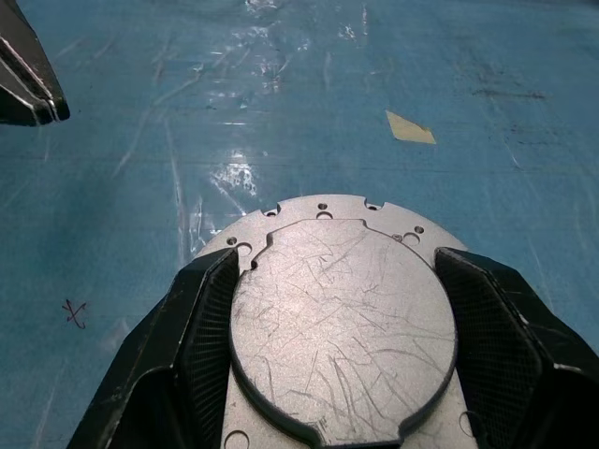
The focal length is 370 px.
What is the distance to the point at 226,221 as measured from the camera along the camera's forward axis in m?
0.16

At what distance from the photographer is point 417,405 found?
6.9 cm

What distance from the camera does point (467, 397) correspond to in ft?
0.26

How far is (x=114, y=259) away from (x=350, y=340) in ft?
0.35

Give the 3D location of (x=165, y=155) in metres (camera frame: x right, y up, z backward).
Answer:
(-0.065, 0.036, -0.184)

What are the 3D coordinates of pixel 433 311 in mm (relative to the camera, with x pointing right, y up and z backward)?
(31, -19, -84)

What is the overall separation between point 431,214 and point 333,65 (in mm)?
141

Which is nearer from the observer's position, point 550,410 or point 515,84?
point 550,410

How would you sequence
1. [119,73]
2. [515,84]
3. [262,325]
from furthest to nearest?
[515,84] → [119,73] → [262,325]

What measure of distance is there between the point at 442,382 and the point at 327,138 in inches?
6.10

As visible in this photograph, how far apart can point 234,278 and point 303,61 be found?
8.31 inches

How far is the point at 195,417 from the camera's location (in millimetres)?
64

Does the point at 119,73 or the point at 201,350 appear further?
the point at 119,73

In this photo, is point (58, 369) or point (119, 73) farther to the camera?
point (119, 73)

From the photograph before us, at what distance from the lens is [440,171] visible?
7.76 inches

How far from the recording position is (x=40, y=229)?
15.0 centimetres

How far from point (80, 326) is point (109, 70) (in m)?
0.17

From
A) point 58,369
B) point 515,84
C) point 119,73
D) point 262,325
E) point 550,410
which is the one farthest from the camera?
point 515,84

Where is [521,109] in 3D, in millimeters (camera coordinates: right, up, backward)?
(155, 80, -250)

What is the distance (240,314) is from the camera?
0.08 m

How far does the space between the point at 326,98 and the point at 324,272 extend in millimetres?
167

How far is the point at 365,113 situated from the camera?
0.735 feet

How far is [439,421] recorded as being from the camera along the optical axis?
0.07 m
